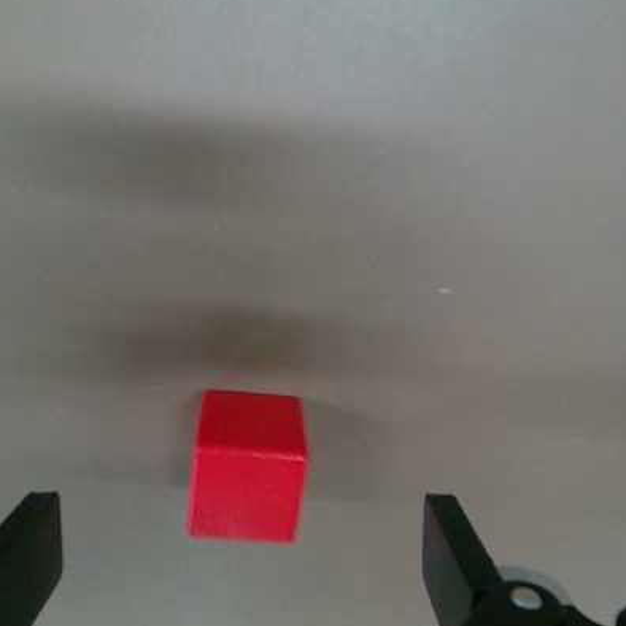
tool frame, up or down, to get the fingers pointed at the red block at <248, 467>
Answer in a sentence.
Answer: In the gripper frame, pointing straight at the red block at <248, 467> requires the gripper to move down.
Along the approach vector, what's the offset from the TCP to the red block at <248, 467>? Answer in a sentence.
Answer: The fingertips would draw level with the red block at <248, 467> after a forward move of 0.097 meters.
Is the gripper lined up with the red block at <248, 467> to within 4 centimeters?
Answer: yep
